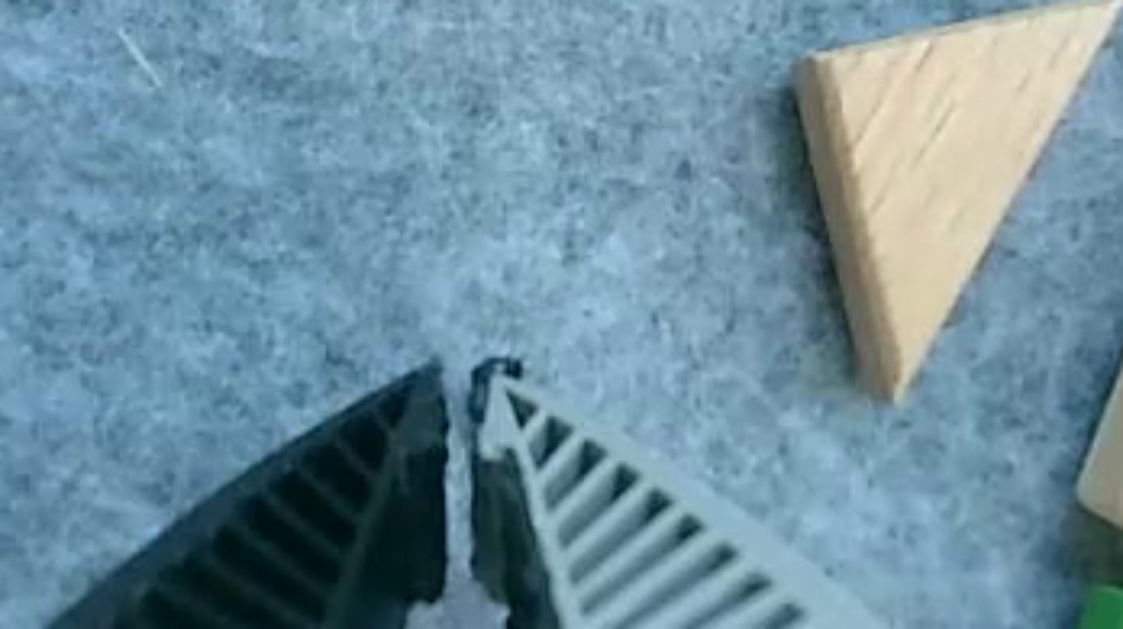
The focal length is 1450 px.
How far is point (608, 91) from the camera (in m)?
0.14
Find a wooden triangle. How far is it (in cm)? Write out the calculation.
Location: (930, 124)
Edge pixels: (798, 78), (1011, 199)
Apparent span = sqrt((1011 - 798)^2 + (199 - 78)^2) = 245 px
Real span ≈ 2.4 cm
Distance = focal length * real span / apparent span = 1450 * 2.4 / 245 = 14.2 cm
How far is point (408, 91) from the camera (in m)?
0.14
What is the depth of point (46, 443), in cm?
13.0
